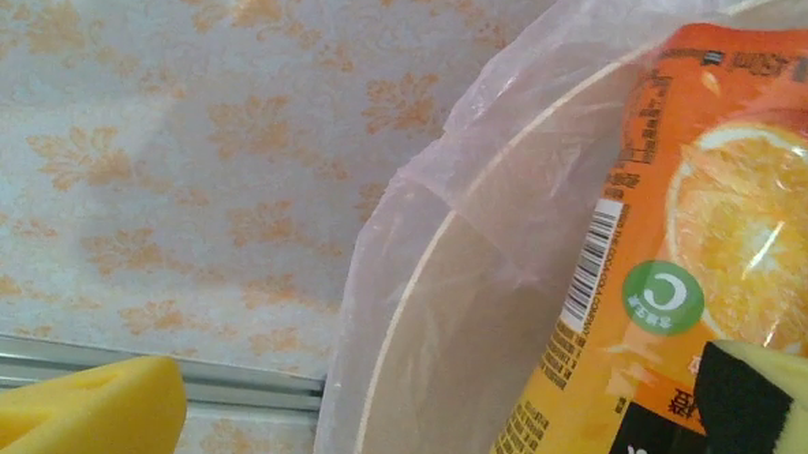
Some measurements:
The sideways direction that takes the gripper away from the orange-labelled bottle at (x=724, y=251) is left.
For the orange-labelled bottle at (x=724, y=251) to get to the lined bin at (x=411, y=292), it must be dragged across the image to the left.
